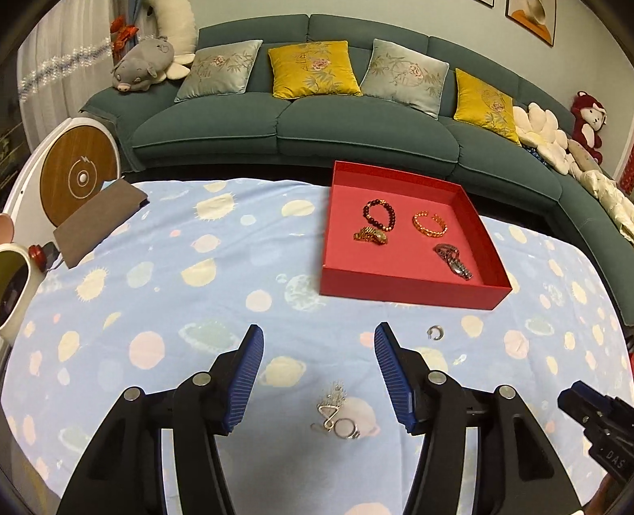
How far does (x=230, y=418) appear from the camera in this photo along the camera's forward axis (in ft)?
0.208

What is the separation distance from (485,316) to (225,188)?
45.2 cm

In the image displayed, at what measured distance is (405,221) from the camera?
0.386 m

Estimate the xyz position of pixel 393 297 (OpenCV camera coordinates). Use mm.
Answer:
(86, 45, 271)

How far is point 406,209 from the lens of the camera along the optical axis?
407 mm

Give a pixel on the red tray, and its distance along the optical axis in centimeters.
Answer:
(411, 289), 25.6 centimeters

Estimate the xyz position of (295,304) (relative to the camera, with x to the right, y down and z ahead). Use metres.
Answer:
(-0.024, 0.052, 0.272)

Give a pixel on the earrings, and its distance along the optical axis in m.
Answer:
(330, 409), 0.196 m

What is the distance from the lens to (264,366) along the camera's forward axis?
221 millimetres

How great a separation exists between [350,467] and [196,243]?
1.075 feet

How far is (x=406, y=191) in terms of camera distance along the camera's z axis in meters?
0.428

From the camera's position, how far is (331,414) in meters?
0.193

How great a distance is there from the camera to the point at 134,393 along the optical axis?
0.193 feet

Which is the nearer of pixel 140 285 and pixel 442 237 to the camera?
pixel 140 285

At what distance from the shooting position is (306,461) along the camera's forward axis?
0.527ft

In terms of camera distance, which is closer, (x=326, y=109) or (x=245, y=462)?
(x=245, y=462)

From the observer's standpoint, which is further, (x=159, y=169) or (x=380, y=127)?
(x=159, y=169)

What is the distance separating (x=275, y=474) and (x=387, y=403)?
0.404ft

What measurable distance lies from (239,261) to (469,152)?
0.959 m
